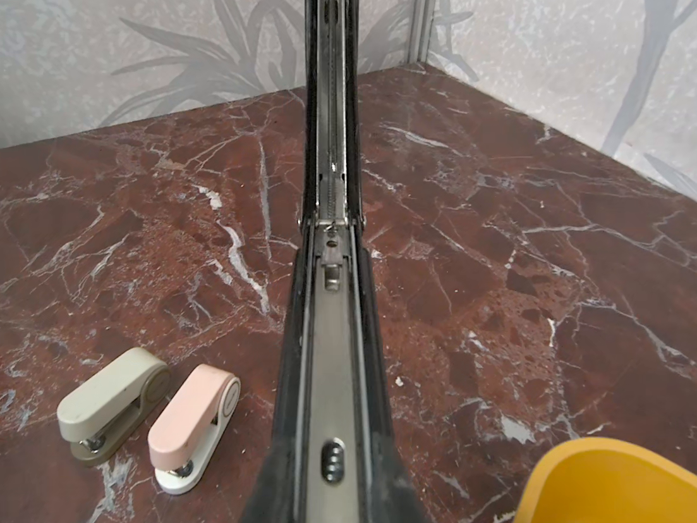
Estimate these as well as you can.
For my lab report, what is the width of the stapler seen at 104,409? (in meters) It's about 0.042m across.
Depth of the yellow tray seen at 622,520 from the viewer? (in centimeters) The camera is 21.9cm from the yellow tray seen at 622,520.
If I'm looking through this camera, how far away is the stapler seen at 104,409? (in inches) Roughly 9.7in from the viewpoint.
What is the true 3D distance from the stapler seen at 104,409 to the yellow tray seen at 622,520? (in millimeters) approx 285mm
